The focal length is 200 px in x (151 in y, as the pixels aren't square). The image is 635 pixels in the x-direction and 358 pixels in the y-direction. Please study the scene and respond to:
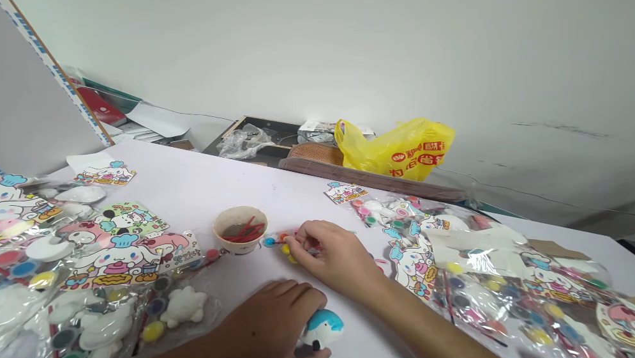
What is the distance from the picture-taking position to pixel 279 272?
1.000ft

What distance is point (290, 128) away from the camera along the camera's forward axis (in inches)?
37.32

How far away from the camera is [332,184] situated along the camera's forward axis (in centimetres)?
50.5

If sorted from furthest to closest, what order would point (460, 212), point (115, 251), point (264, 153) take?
point (264, 153) > point (460, 212) > point (115, 251)

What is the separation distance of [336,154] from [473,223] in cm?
40.9

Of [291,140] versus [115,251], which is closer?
[115,251]

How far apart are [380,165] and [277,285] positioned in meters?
0.482

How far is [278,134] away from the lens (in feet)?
2.984

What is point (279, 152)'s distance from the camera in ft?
2.299

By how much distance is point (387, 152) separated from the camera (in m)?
0.614

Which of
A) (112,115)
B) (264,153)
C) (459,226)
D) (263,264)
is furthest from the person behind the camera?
(112,115)

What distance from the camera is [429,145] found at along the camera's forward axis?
2.074 feet

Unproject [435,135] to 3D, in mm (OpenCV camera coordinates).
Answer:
(312, -160, 610)

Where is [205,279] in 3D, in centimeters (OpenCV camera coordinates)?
(-14.6, 17.3, 25.4)

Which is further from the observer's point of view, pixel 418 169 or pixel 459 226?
pixel 418 169

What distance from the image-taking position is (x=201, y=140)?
1.085 metres

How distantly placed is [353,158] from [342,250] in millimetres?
423

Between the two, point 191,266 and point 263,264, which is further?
point 263,264

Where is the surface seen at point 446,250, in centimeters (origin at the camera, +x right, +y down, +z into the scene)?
(20.5, 15.3, 39.7)

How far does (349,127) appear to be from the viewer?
633 mm

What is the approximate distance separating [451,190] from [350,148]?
0.893 ft

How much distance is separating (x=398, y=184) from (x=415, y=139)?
21.3 cm

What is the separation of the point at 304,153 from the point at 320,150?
57 millimetres
